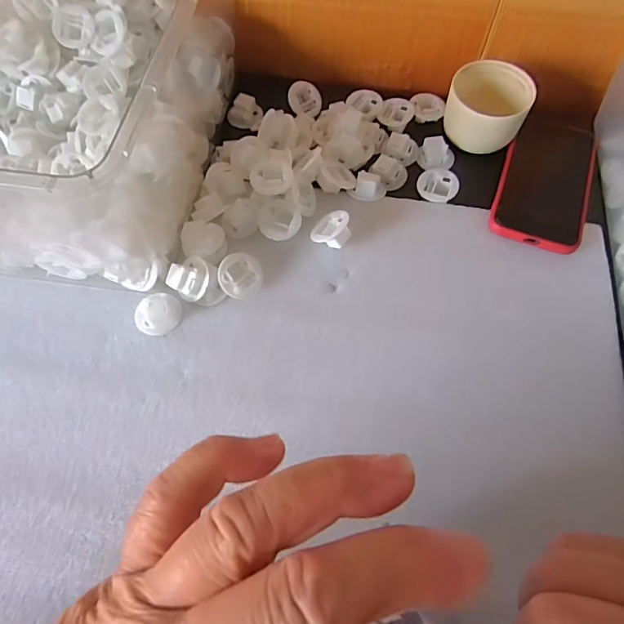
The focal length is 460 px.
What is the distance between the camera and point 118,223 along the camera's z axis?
11.42 inches

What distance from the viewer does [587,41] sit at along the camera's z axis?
0.41m

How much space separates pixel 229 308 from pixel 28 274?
15.9 centimetres

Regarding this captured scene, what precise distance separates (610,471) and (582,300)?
12.2 cm

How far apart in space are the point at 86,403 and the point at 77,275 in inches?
3.59

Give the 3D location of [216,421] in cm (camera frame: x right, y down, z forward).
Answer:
(-6.3, 7.3, 30.8)

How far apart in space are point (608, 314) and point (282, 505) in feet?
1.07

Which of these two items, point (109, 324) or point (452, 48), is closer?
point (109, 324)

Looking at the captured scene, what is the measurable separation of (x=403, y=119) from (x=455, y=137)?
0.05 m

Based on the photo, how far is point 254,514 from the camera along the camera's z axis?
0.11m

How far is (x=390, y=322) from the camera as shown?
0.34 meters

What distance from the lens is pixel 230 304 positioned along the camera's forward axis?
1.136 ft

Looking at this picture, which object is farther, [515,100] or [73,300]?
[515,100]

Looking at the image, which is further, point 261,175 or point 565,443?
point 261,175

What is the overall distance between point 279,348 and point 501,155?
26.6 centimetres

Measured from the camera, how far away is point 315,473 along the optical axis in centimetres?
11.7

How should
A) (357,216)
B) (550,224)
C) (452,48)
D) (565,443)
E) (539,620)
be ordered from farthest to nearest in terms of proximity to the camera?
(550,224) > (452,48) > (357,216) > (565,443) > (539,620)

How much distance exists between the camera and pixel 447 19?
16.26 inches

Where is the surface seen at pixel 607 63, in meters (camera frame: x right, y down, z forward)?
(0.260, -0.219, 0.409)

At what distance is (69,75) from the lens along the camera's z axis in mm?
387

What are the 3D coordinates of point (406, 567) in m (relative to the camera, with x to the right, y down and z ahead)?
(0.021, 0.058, 0.105)

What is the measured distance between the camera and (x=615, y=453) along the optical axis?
29.8cm

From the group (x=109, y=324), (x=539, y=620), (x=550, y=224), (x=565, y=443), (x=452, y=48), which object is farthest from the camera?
(x=550, y=224)
